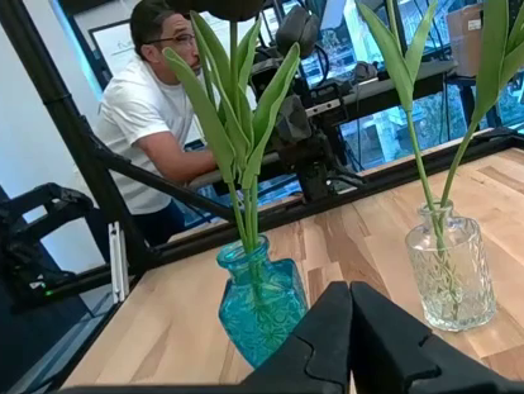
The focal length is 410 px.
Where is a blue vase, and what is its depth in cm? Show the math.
Position in the image: (262, 311)
Endpoints: (219, 313), (301, 286)
Apparent size = √((301 - 219)² + (313 - 286)²) = 86 px
Actual size ≈ 7.0 cm
Distance = focal length × actual size / apparent size = 410 × 7.0 / 86 = 33.4 cm
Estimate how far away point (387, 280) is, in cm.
47.3
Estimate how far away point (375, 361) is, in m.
0.08
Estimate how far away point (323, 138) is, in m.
0.71
